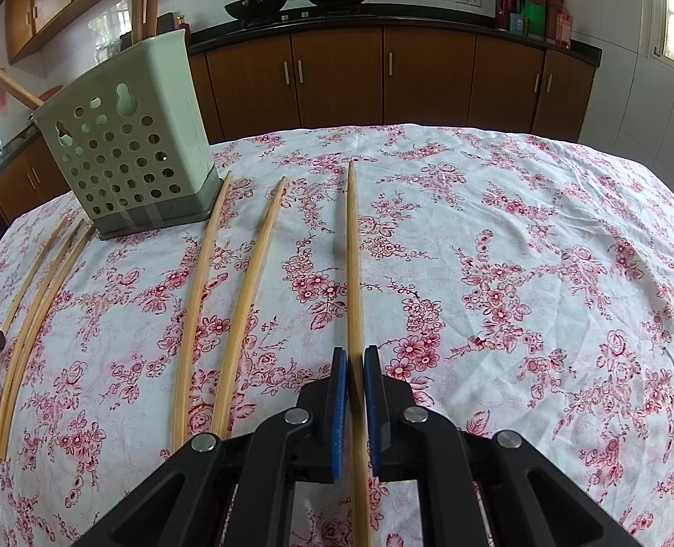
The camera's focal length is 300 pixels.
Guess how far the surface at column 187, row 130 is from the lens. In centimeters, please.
17.2 cm.
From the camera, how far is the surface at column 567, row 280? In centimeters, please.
14.5 cm.
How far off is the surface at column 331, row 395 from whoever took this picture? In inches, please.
3.3 in.
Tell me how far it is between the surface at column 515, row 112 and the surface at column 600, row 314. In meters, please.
1.464 m.
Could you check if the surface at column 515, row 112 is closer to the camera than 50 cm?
No.
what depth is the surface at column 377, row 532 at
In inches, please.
3.1 in.
